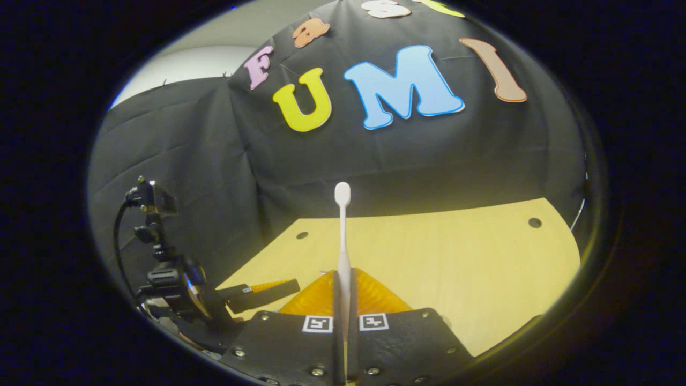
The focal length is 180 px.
[INFO] larger camera distance the spot at [469, 291] or the spot at [216, 107]: the spot at [216, 107]
[INFO] measured depth of the spot at [204, 244]: 80.9cm
[INFO] the spot at [397, 244] z distance from camera: 50.6cm
[INFO] distance to the spot at [308, 123] minus distance to the spot at [382, 308]: 63.8cm
